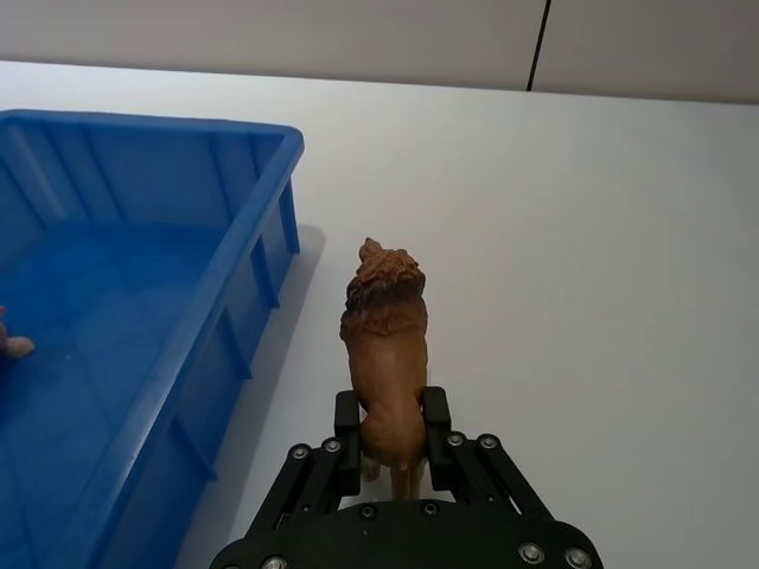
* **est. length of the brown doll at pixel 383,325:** 0.077 meters
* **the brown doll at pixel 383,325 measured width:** 0.028 meters
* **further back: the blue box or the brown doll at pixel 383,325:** the blue box
